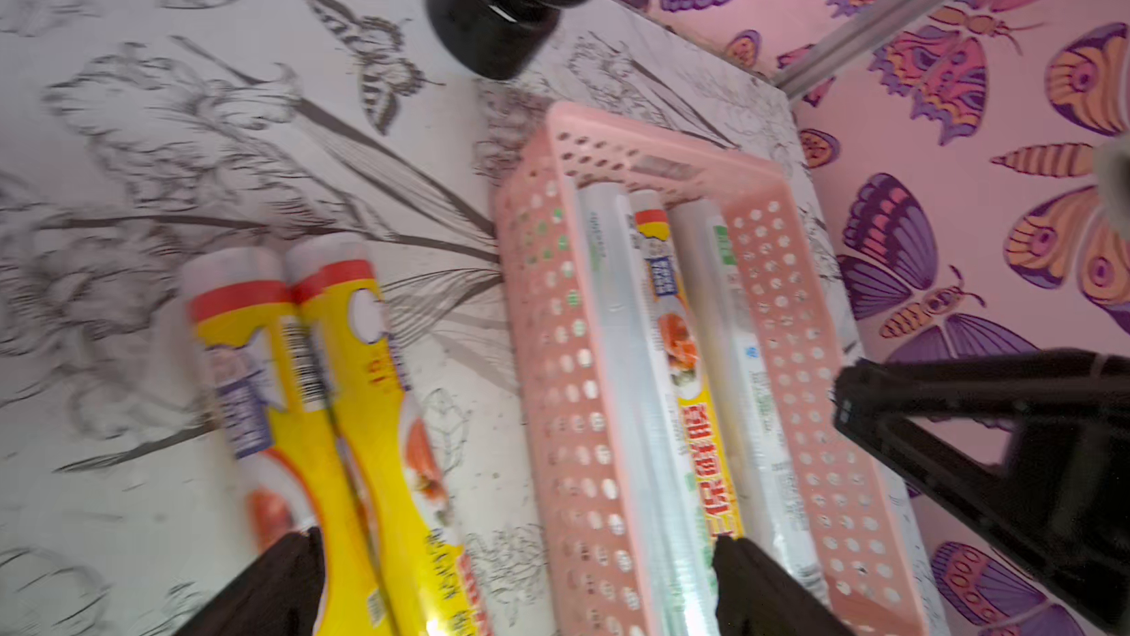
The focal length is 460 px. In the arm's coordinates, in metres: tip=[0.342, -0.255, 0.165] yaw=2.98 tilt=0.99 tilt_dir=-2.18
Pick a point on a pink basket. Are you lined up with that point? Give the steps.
Pink basket: at (589, 146)
Going straight down, the gripper lands at: (363, 532)
Offset right in the picture ~ 0.097 m
Offset up in the picture ~ 0.194 m
Picture right, in the arm's axes = (cos(yaw), sin(yaw)) = (cos(2.98), sin(2.98)) = (-0.987, 0.161)
Picture up, in the arm's axes = (-sin(yaw), cos(yaw)) = (-0.161, -0.987)
Move = offset right * picture right + offset up * picture up = 0.097 * (-0.987, 0.161) + 0.194 * (-0.161, -0.987) = (-0.127, -0.176) m
Goal = tip + move = (0.342, -0.255) + (-0.127, -0.176) = (0.215, -0.431) m
Distance to move = sqrt((-0.127)**2 + (-0.176)**2) = 0.217 m
Lined up (within 0.02 m)? 0.217 >= 0.02, so no
